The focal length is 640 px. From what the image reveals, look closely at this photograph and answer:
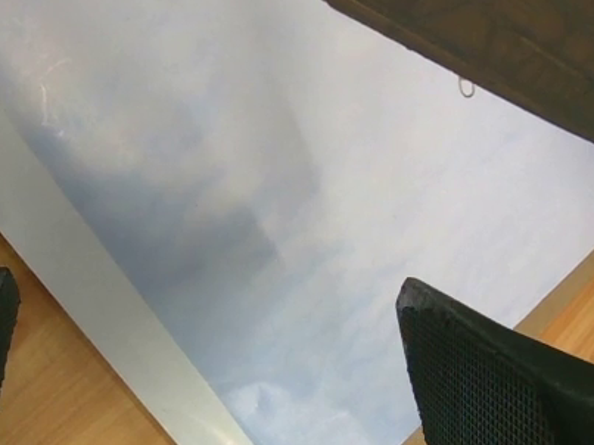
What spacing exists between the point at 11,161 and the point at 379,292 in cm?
12.3

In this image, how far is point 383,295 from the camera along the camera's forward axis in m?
0.213

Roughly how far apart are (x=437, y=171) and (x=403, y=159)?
0.052ft

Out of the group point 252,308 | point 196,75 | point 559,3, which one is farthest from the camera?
point 559,3

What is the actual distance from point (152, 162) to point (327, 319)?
0.078 m

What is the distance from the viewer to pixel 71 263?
0.151 meters

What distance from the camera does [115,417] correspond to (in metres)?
0.169

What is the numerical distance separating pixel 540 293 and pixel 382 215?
0.091m

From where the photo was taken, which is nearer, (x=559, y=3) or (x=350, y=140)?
(x=350, y=140)

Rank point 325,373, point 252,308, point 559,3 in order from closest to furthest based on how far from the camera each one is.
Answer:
point 252,308 < point 325,373 < point 559,3

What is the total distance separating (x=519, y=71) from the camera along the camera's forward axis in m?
0.225

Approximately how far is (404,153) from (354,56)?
0.036 m

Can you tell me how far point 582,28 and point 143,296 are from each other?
0.597ft

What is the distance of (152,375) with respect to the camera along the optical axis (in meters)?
0.171

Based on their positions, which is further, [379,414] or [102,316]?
[379,414]

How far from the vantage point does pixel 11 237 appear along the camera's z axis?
0.463 ft

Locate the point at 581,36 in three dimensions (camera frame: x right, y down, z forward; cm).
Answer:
(10.0, -6.6, 23.9)

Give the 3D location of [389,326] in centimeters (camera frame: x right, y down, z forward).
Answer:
(3.0, 3.4, 21.8)

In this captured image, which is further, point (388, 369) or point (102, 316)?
point (388, 369)

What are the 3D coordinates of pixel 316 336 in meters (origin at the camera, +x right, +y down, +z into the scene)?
(0.005, 0.035, 0.201)

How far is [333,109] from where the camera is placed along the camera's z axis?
0.185 metres

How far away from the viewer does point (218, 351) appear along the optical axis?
0.595 ft

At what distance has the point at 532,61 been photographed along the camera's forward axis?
0.228m
